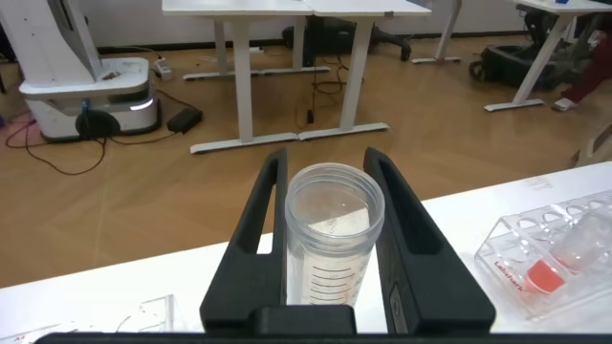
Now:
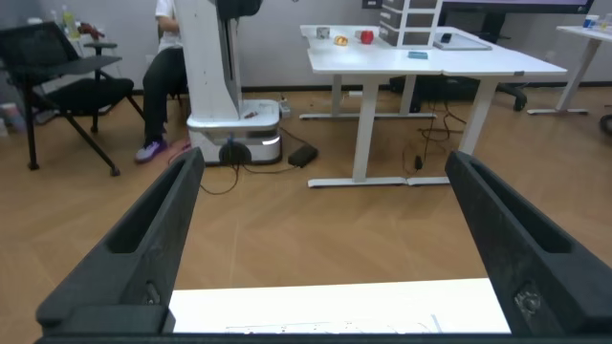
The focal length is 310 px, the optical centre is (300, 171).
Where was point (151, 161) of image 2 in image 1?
out of view
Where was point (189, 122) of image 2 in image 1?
[24, 89]
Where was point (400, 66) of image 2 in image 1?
[267, 6]
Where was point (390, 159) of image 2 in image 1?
[281, 115]
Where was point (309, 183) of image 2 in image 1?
[191, 150]
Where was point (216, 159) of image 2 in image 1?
[74, 132]
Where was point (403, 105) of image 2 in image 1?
[295, 59]
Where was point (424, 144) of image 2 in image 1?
[314, 98]
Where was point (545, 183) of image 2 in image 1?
[425, 126]
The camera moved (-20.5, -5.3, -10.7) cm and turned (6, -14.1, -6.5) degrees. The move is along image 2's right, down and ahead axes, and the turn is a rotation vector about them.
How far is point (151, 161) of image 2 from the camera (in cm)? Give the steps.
In image 1: out of view, so can't triangulate
Depth ≈ 204.8 cm
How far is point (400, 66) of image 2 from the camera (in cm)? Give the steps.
In image 1: (267, 6)
Lens distortion: small
With the camera's turn undone = (267, 6) rotated by (-6, 14.1, 6.5) degrees = (360, 46)
Disparity in x = 360 - 400 = -40 px
Pixels from centre = 360 - 300 = 60 px
Depth = (focal length × move right - pixels from centre × move ahead) / disparity = (310 × (-20.5) - 60 × (-10.7)) / (-40) = (-6355 - (-642)) / (-40) = -5713 / (-40) = 142.8 cm
